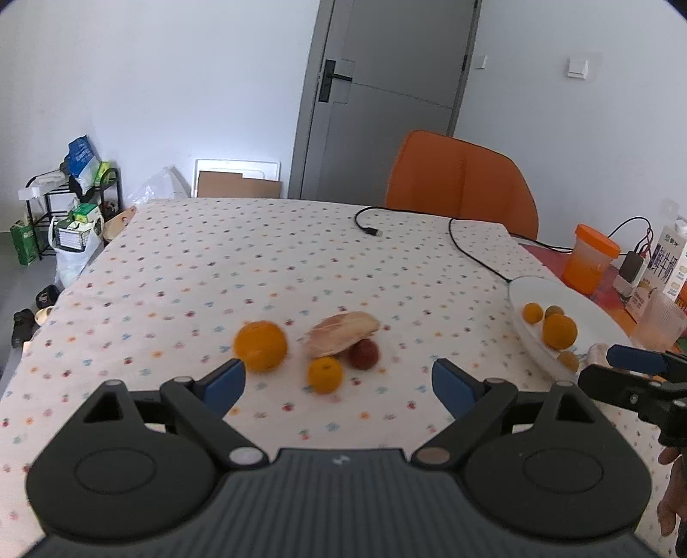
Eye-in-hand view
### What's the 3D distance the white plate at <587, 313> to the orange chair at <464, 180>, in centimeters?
55.4 cm

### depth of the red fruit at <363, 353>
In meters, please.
0.238 m

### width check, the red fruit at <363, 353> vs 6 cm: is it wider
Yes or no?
no

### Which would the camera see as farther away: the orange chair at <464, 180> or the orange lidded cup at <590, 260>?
the orange chair

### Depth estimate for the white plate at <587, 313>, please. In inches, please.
13.4 in

